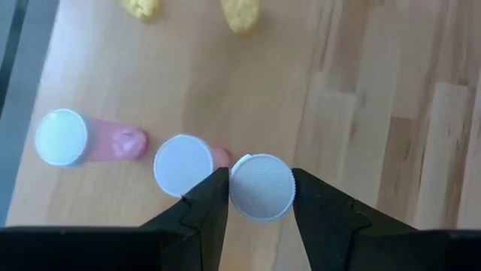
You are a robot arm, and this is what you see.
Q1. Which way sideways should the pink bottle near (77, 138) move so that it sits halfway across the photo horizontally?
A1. right

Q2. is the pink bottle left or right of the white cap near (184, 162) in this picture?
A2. left

